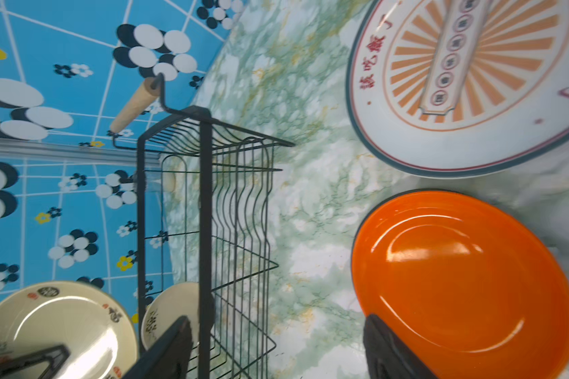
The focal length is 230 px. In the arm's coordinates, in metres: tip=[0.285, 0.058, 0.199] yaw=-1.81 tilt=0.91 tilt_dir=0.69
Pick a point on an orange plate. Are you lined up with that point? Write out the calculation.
Orange plate: pixel (458, 277)
Spot straight below the gripper: (408, 256)
Error right in the picture ≈ 0.038 m
Error up in the picture ≈ -0.009 m
Picture right, in the arm's axes = (cos(yaw), sin(yaw)) = (cos(-1.81), sin(-1.81)) = (-0.237, -0.972)
Picture up, in the arm's axes = (-sin(yaw), cos(yaw)) = (0.972, -0.237)
Move = error right · picture right + error up · picture up = 0.038 · (-0.237, -0.972) + (-0.009) · (0.972, -0.237) = (-0.018, -0.035) m
Target = tip + move = (0.285, 0.058) + (-0.018, -0.035) = (0.267, 0.023) m
Distance to move = √((-0.018)² + (-0.035)²) = 0.039 m
Lined up (within 0.02 m)? 0.039 ≥ 0.02, so no
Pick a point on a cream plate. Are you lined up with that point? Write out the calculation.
Cream plate: pixel (58, 312)
Spot straight below the gripper: (408, 256)
Error right in the picture ≈ -0.275 m
Error up in the picture ≈ -0.061 m
Picture right, in the arm's axes = (cos(yaw), sin(yaw)) = (cos(-1.81), sin(-1.81)) = (-0.237, -0.972)
Picture up, in the arm's axes = (-sin(yaw), cos(yaw)) = (0.972, -0.237)
Move = error right · picture right + error up · picture up = -0.275 · (-0.237, -0.972) + (-0.061) · (0.972, -0.237) = (0.006, 0.282) m
Target = tip + move = (0.285, 0.058) + (0.006, 0.282) = (0.291, 0.340) m
Distance to move = √(0.006² + 0.282²) = 0.282 m
Lined up (within 0.02 m)? 0.282 ≥ 0.02, so no
